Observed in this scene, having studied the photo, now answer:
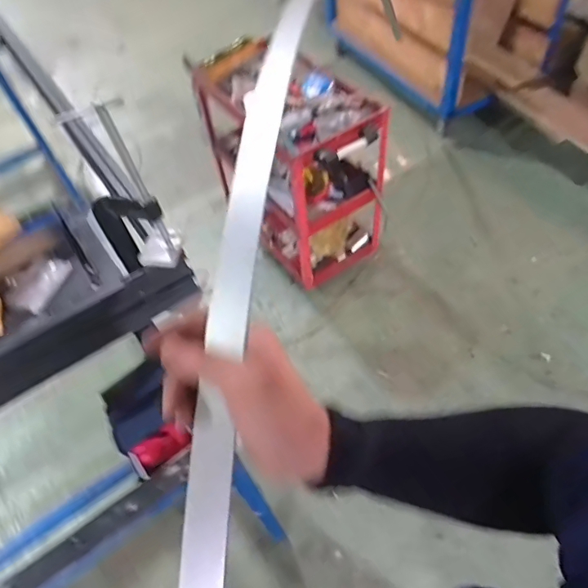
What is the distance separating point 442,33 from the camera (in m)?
2.191

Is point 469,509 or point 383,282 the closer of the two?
point 469,509

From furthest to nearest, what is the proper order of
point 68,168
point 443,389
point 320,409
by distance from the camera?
point 68,168
point 443,389
point 320,409

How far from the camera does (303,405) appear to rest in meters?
0.291

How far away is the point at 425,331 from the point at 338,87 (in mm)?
930

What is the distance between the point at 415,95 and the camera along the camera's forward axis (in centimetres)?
256.7

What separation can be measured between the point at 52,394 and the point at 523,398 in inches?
64.60

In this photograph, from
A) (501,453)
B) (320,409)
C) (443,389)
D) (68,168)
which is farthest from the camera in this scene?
(68,168)

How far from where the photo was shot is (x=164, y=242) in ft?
2.726

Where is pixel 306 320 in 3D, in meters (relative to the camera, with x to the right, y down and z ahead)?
(0.048, 0.100, 1.762)

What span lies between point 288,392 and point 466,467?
18.1 cm

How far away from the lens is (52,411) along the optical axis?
1.679 metres

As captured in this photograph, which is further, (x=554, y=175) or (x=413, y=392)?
(x=554, y=175)

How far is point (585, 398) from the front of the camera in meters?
1.551

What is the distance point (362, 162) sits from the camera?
1.725 m

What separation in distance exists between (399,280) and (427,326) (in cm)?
20.3

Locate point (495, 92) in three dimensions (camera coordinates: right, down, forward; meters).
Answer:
(1.012, -1.012, 2.351)

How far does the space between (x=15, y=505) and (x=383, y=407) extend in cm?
126.5

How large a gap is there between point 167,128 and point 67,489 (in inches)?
74.45

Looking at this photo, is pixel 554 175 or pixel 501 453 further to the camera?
pixel 554 175

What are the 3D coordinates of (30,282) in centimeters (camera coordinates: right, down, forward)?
(-63.8, -2.7, 113.3)

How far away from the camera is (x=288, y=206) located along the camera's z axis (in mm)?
1662

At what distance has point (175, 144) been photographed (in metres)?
2.633
